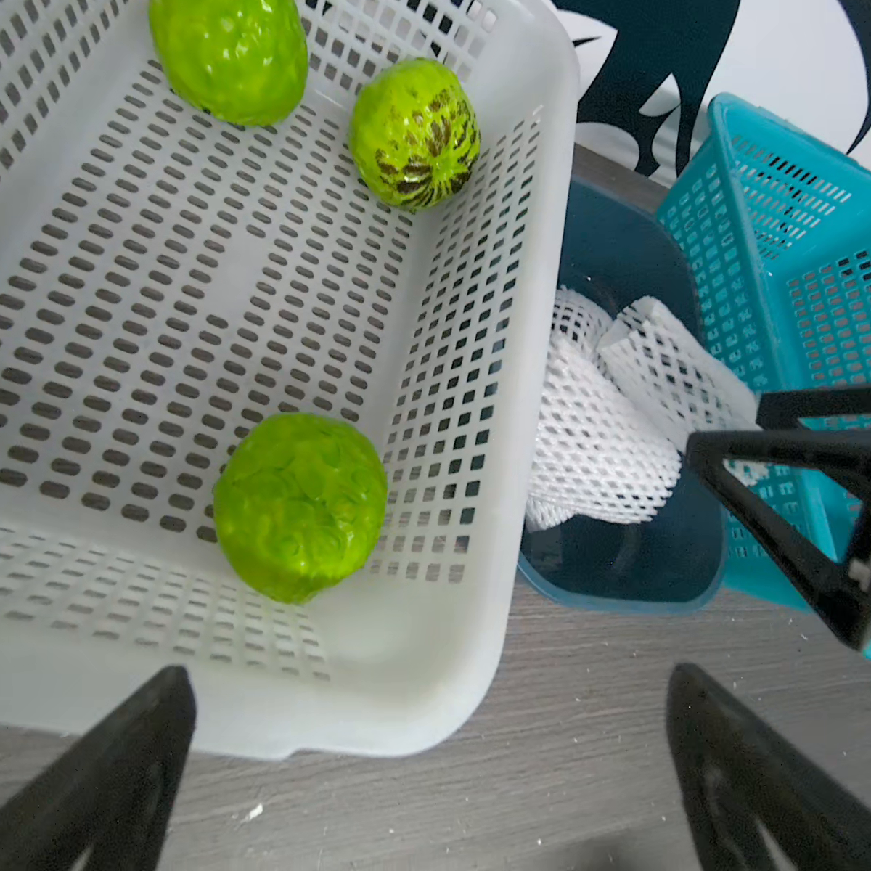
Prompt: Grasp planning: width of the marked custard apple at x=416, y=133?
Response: From the image, the width of the marked custard apple at x=416, y=133 is estimated at 7.1 cm.

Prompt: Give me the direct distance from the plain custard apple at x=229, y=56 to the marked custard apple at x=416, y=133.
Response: The segment joining the plain custard apple at x=229, y=56 and the marked custard apple at x=416, y=133 has a length of 9.6 cm.

